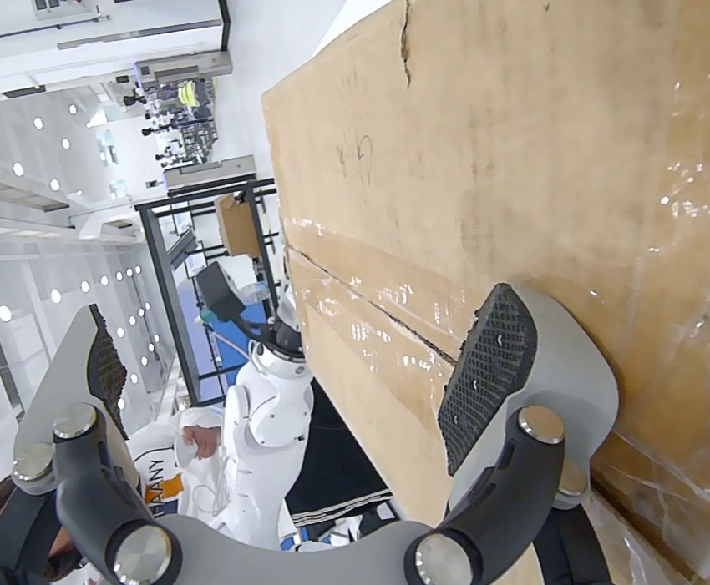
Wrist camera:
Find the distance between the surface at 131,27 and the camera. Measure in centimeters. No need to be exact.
347 cm.
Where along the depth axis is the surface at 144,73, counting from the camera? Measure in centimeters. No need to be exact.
407 cm.
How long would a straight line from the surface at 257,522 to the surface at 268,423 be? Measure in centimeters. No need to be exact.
15 cm.
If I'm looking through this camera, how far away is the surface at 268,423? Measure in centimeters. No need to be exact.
48 cm.
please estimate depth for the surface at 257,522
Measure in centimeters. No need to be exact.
51 cm.
